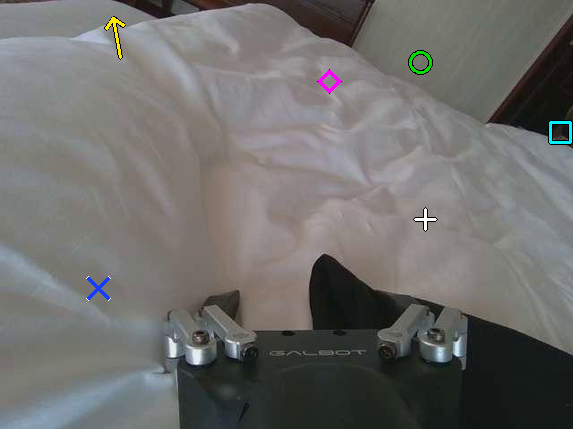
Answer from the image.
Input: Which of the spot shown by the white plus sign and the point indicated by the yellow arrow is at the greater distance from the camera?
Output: The point indicated by the yellow arrow, by depth.
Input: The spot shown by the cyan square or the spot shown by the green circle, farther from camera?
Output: The spot shown by the green circle, it's more distant.
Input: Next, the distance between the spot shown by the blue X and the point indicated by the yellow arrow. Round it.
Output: I get 117 cm.
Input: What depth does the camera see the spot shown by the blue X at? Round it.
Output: Depth: 13 cm.
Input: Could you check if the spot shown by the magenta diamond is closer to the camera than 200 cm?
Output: yes
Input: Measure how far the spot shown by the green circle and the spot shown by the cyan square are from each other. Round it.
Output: My estimate is 139 cm.
